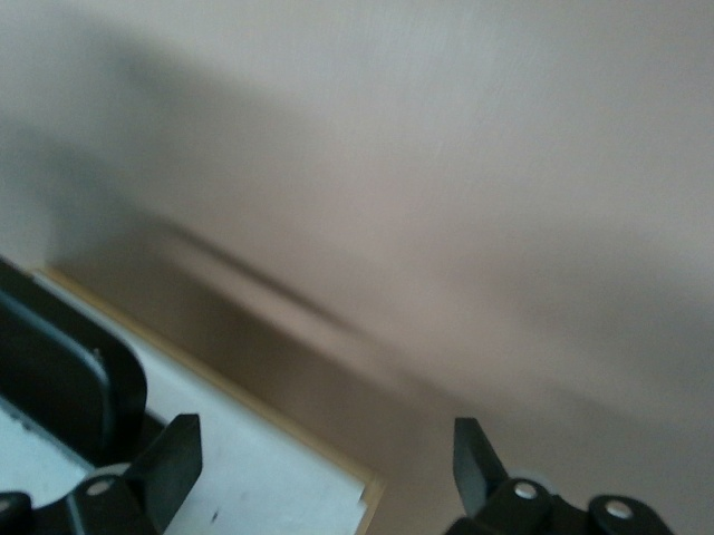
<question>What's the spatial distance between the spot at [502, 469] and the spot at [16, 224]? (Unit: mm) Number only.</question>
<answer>429</answer>
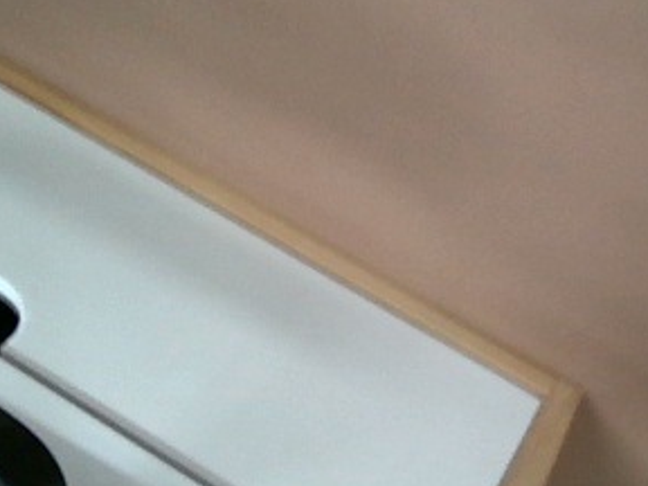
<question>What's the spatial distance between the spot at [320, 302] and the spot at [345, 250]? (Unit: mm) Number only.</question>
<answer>30</answer>
